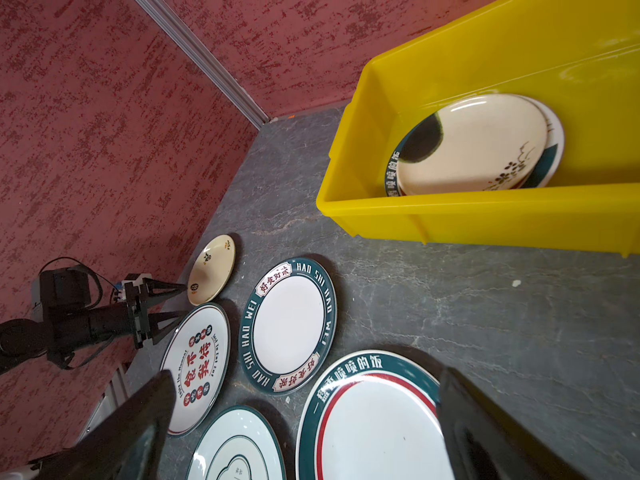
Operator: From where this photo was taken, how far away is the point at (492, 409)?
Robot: 3.2 inches
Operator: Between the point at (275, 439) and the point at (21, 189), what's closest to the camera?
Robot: the point at (275, 439)
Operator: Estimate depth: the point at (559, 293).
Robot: 9.8 inches
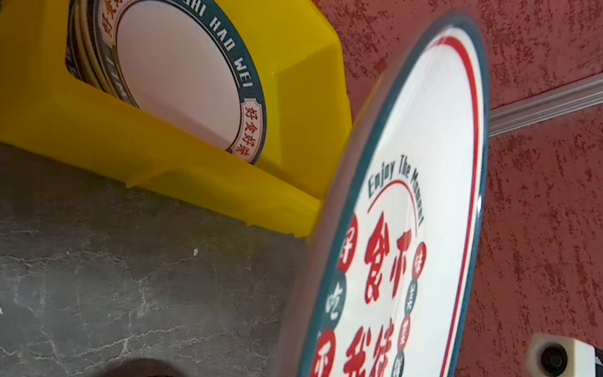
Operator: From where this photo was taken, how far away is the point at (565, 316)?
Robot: 26.1 inches
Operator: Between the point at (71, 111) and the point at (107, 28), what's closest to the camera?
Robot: the point at (71, 111)
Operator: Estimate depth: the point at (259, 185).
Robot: 12.6 inches
